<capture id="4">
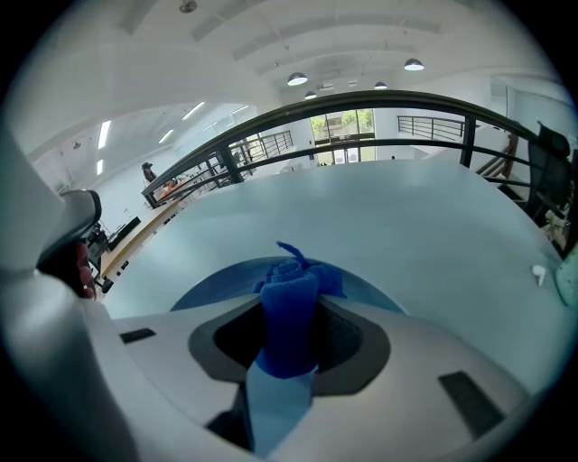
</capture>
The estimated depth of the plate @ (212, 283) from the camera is 145mm.
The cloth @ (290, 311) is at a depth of 80mm.
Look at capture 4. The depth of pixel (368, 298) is 113mm.
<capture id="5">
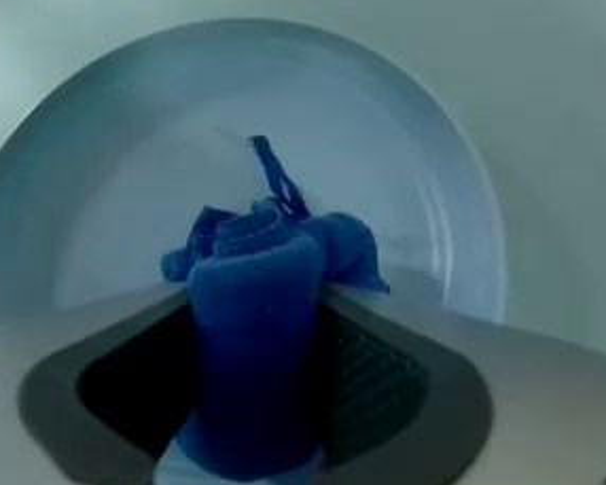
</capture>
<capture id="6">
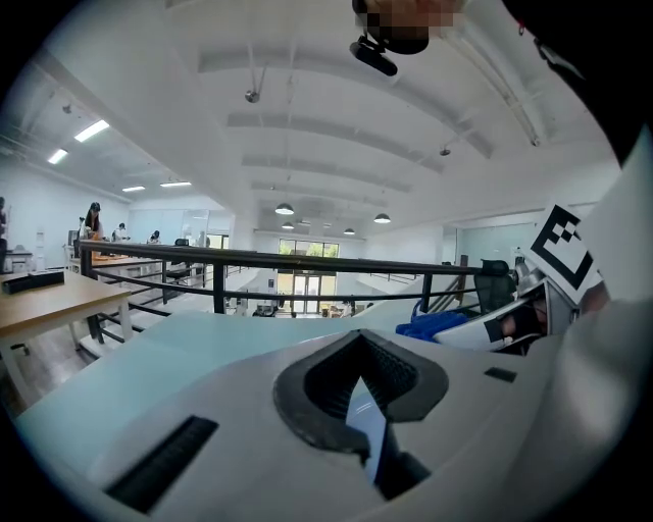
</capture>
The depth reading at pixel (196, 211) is 4187mm.
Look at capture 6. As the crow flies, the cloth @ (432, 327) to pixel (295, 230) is 6504mm.
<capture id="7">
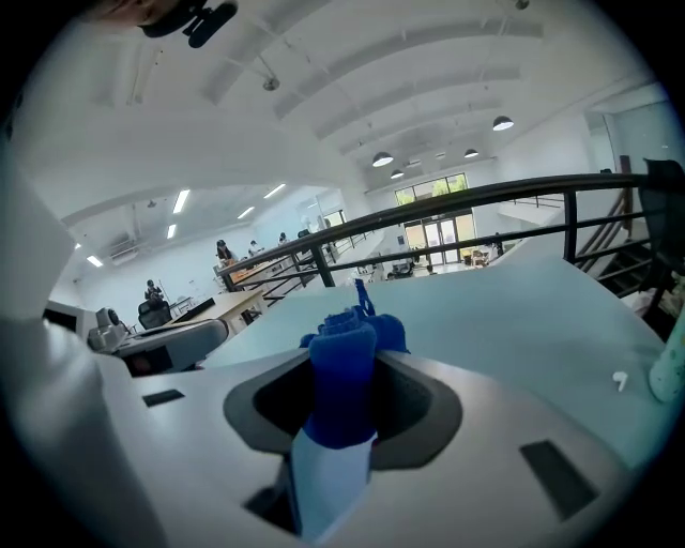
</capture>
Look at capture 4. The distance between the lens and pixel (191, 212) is 491mm.
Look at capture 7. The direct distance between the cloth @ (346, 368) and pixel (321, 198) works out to 5924mm.
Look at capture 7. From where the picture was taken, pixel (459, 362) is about 223mm away.
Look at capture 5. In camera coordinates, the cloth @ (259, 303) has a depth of 88mm.
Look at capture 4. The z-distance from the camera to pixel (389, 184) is 274mm.
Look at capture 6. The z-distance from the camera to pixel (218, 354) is 319mm.
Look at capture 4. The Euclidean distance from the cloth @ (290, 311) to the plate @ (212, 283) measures 116mm.
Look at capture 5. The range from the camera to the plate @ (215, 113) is 169mm.
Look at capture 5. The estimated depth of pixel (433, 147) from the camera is 141mm.
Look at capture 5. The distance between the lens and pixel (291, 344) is 96mm.
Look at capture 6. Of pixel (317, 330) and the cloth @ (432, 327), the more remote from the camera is pixel (317, 330).
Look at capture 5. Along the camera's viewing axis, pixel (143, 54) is 156mm out.
